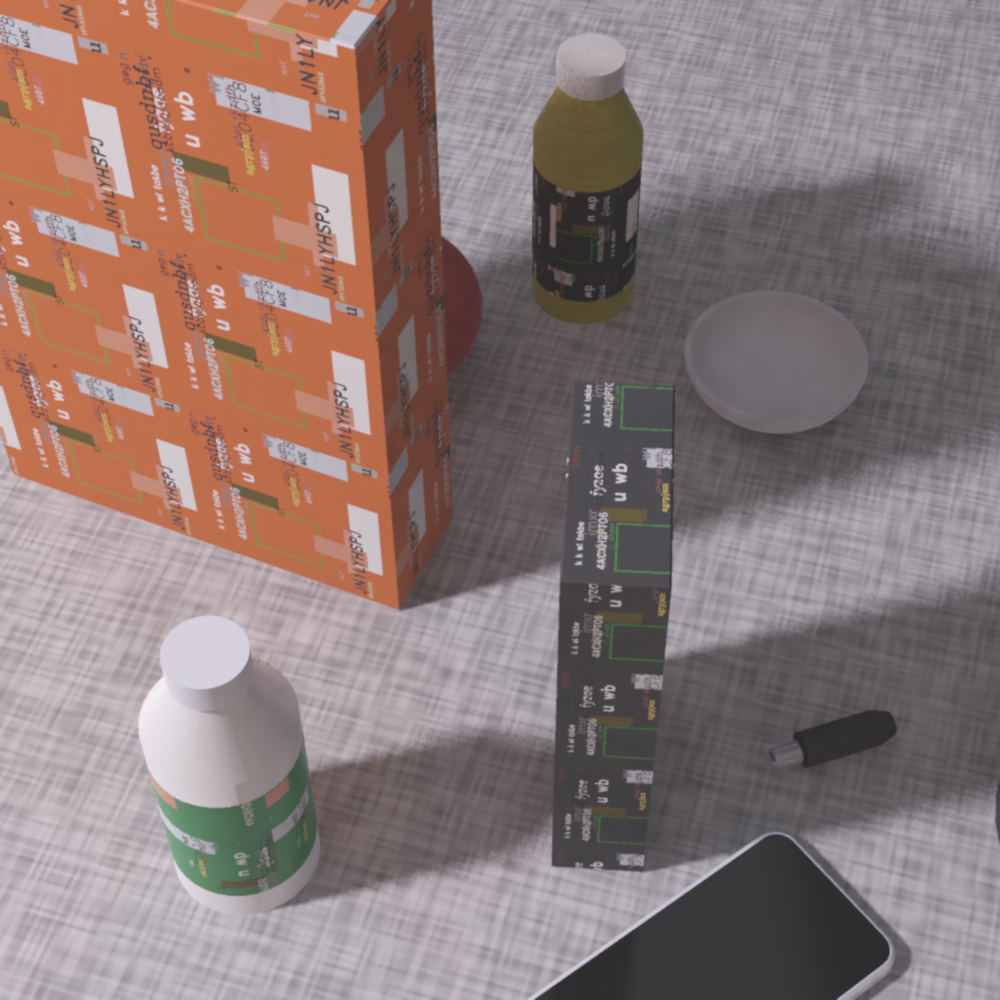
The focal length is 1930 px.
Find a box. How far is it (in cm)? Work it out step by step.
Position in the image: (612, 621)
Endpoints: (558, 624), (667, 629)
Size in pixels = √((667 - 558)² + (629 - 624)²) = 109 px
Real size ≈ 3.5 cm
Depth = focal length · real size / size in pixels = 1930 · 3.5 / 109 = 62.0 cm
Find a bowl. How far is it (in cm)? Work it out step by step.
Position in the image: (775, 361)
Endpoints: (686, 362), (868, 362)
Size in pixels = 868 - 686 = 182 px
Real size ≈ 8.2 cm
Depth = focal length · real size / size in pixels = 1930 · 8.2 / 182 = 87.0 cm
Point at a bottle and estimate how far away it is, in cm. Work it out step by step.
Position in the image: (586, 186)
Endpoints: (533, 178), (640, 179)
Size in pixels = √((640 - 533)² + (179 - 178)²) = 107 px
Real size ≈ 4.8 cm
Depth = focal length · real size / size in pixels = 1930 · 4.8 / 107 = 86.6 cm
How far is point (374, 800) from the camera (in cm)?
76.0
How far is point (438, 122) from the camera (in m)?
1.02
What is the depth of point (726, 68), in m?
1.05
